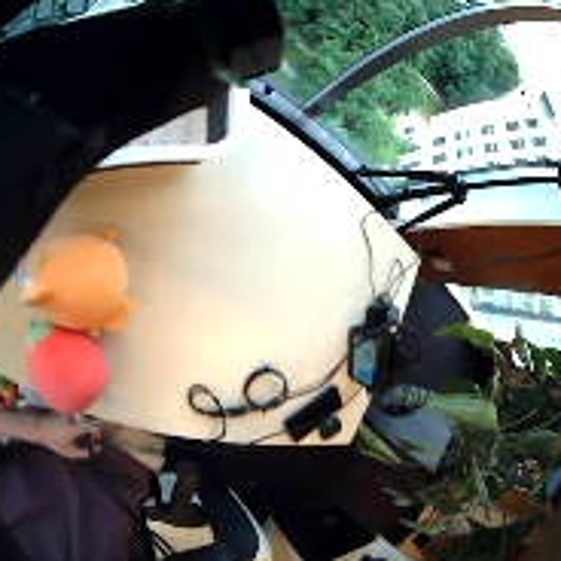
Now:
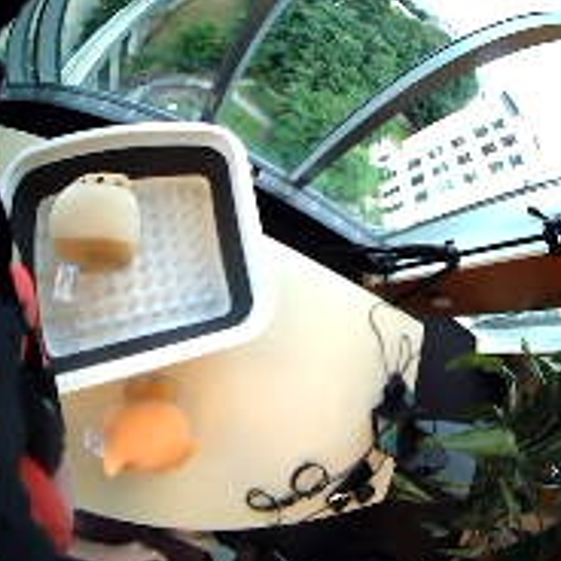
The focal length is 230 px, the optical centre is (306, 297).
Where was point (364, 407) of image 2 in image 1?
[342, 322]
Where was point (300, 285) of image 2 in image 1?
[288, 167]
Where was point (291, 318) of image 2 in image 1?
[272, 197]
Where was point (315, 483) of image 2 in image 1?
[272, 396]
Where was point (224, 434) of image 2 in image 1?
[173, 308]
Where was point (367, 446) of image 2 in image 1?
[339, 369]
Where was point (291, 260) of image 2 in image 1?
[284, 141]
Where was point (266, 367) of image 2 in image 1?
[235, 241]
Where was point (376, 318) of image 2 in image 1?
[368, 229]
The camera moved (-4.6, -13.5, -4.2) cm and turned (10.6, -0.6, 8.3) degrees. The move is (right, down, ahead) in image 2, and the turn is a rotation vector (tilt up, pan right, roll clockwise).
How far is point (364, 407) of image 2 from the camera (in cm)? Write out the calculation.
Match in image 1: (342, 322)
Lens distortion: too large to triangulate
Depth ≈ 52.6 cm
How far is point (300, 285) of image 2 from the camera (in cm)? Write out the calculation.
Match in image 1: (288, 167)
Lens distortion: too large to triangulate
Depth ≈ 47.6 cm
